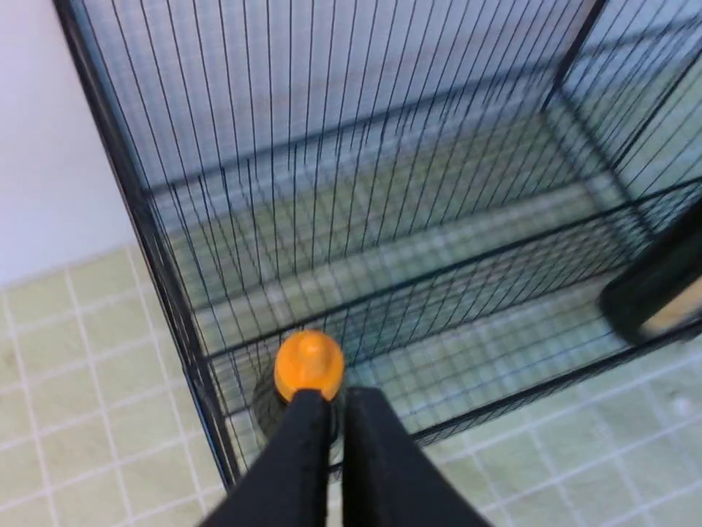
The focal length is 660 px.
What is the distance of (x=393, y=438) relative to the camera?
0.094 metres

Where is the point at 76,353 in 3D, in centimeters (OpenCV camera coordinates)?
(-20.3, 6.6, 48.0)

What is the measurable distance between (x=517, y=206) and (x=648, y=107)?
16.6 cm

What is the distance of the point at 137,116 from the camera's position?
0.389m

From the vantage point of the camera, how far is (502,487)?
1.522 ft

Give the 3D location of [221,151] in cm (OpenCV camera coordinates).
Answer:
(-9.1, -7.8, 46.2)

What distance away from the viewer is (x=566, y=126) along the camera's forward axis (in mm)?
592

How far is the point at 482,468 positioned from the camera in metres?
0.468

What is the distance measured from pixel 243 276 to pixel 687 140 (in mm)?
405

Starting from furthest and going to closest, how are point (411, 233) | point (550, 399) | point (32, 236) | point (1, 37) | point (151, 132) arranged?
1. point (411, 233)
2. point (550, 399)
3. point (32, 236)
4. point (151, 132)
5. point (1, 37)

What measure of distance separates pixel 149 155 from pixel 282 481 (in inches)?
14.95

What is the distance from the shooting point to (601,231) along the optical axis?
55.3 centimetres

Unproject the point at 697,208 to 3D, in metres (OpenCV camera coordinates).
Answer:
(0.183, -0.029, 0.358)

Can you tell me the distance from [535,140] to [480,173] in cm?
6.1

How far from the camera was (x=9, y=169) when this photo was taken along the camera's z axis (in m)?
0.387

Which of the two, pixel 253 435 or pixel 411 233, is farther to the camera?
pixel 411 233

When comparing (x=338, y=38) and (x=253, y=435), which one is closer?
(x=338, y=38)

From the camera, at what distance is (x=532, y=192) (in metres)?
0.564

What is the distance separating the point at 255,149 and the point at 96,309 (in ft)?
0.561

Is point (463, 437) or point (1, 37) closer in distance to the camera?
point (1, 37)

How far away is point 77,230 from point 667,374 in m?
0.450

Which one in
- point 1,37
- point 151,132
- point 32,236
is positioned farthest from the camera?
point 32,236

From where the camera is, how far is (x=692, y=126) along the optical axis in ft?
1.976
